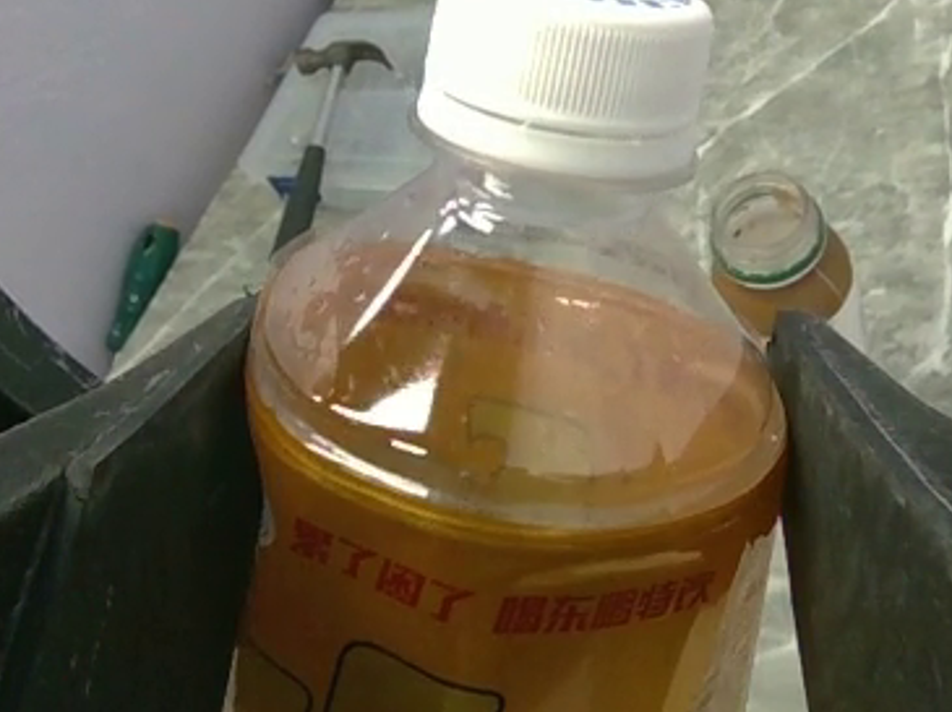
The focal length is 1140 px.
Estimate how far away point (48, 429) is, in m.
0.100
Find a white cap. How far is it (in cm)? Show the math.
Location: (567, 50)
Opposite edges: (428, 42), (702, 93)
Span in pixels = sqrt((702 - 428)^2 + (93 - 42)^2) = 279 px
True span ≈ 2.9 cm
Distance = focal length * true span / span in pixels = 1140 * 2.9 / 279 = 11.8 cm
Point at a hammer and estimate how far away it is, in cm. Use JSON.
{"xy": [329, 58], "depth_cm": 70.8}
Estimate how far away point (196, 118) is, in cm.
77.7
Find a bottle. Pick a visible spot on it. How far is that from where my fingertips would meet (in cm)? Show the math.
Where the fingertips would meet: at (524, 333), depth ≈ 14.9 cm
Bottle: at (512, 397), depth ≈ 11.2 cm
Forward = object depth - fingertip depth = 11.2 - 14.9 = -3.7 cm
Right of the fingertips ≈ 0.0 cm
Down from the fingertips ≈ 0.2 cm
Straight-line distance = sqrt(forward^2 + right^2 + down^2) = sqrt((-3.7)^2 + 0.0^2 + 0.2^2) = 3.7 cm
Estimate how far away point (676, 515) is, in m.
0.109
